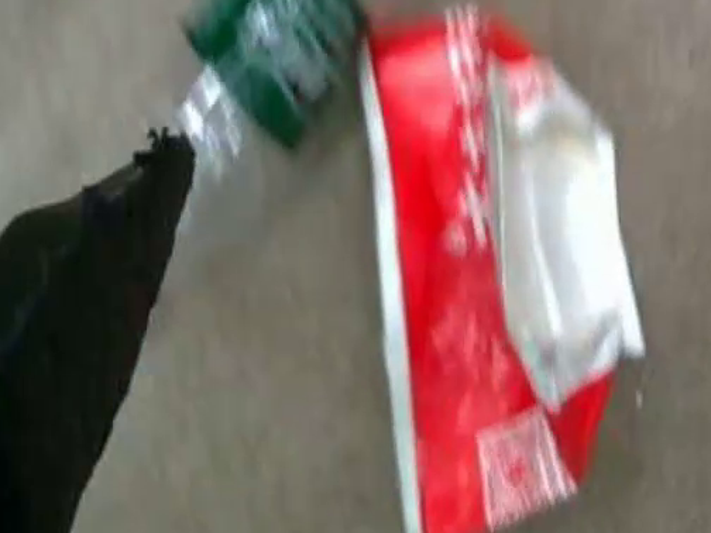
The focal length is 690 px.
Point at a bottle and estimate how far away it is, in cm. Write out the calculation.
Location: (274, 38)
Endpoints: (188, 17), (348, 97)
Span in the image = sqrt((348 - 188)^2 + (97 - 17)^2) = 179 px
Actual span: about 7.4 cm
Depth = focal length * actual span / span in the image = 690 * 7.4 / 179 = 28.5 cm
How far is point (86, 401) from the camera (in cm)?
9.1
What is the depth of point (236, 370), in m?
0.289
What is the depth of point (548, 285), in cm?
25.2
